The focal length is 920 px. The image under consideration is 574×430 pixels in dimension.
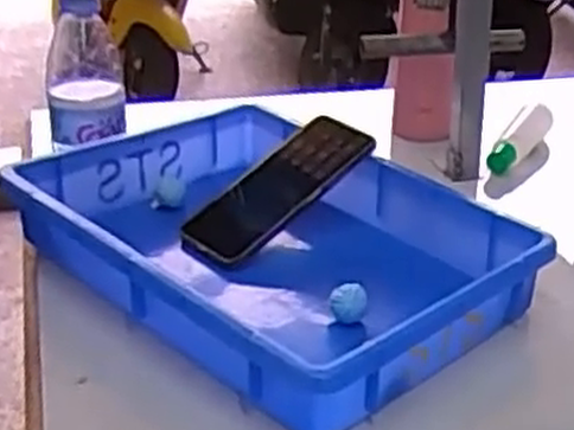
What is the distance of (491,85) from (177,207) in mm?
473

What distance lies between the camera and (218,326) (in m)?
0.592

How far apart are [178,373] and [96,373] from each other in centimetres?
4.9

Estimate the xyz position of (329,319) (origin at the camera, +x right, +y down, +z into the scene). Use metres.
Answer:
(0.032, 0.074, 0.680)

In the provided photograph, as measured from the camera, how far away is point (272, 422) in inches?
23.57

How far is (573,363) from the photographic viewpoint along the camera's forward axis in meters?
0.668

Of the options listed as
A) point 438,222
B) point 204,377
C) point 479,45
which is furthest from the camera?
point 479,45

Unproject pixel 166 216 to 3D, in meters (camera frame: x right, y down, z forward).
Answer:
(-0.095, -0.001, 0.824)

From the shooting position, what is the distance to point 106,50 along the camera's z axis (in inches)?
34.25

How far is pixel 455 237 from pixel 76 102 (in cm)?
36.6

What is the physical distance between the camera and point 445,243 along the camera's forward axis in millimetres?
745

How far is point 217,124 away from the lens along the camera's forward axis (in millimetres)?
862

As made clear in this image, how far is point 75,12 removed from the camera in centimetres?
83.2

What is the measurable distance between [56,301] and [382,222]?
252 millimetres

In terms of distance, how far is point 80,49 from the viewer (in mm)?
862

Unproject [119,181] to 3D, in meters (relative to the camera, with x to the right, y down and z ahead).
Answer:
(-0.132, -0.030, 0.824)

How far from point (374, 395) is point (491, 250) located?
179 mm

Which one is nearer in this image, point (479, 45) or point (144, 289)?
point (144, 289)

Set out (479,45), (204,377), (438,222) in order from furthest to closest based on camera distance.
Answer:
(479,45)
(438,222)
(204,377)

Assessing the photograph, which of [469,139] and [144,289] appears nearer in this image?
[144,289]

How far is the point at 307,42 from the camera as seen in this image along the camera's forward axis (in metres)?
2.769

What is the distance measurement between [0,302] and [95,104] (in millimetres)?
1175
